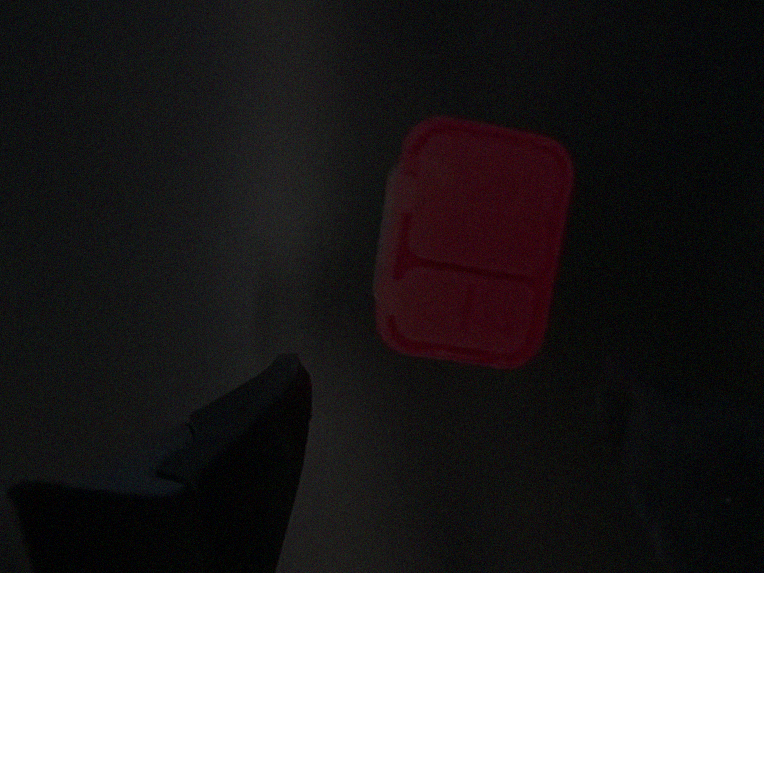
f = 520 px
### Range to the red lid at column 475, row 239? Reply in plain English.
Measured from the camera, the red lid at column 475, row 239 is 0.133 meters away.

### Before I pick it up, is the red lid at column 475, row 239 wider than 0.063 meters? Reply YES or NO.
NO

